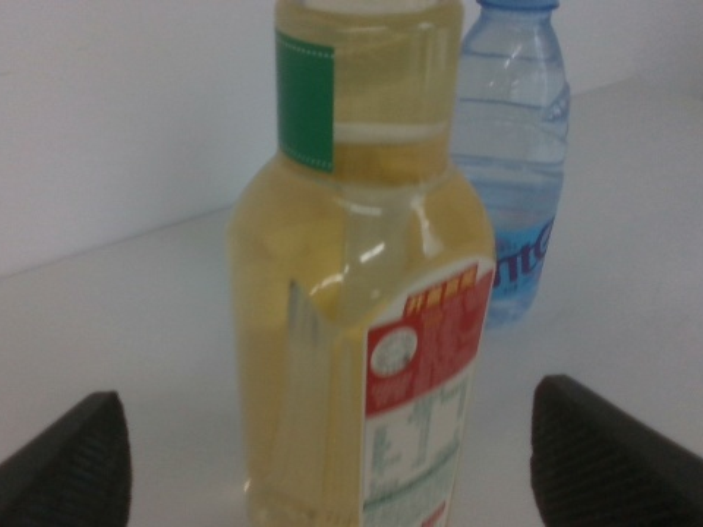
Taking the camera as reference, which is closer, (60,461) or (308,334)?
(60,461)

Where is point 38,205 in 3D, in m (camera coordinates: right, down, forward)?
(-0.170, -0.032, 0.354)

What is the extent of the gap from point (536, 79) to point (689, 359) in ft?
0.534

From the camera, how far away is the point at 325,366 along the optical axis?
0.176 meters

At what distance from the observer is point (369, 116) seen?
18.4cm

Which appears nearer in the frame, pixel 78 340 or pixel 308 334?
pixel 308 334

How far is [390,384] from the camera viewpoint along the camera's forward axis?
7.05 inches

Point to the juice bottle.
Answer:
(356, 322)

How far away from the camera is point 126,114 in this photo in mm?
360

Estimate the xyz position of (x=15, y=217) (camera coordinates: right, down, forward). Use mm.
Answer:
(-181, -25, 349)

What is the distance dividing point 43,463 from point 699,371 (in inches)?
12.61

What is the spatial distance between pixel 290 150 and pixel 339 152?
1.9 cm

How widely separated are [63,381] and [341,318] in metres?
0.200

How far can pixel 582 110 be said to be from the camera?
0.626 m

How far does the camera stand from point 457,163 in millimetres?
289

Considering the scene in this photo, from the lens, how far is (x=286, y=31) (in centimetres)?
18.6

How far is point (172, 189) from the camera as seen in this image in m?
0.400

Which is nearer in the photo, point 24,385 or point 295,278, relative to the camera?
point 295,278
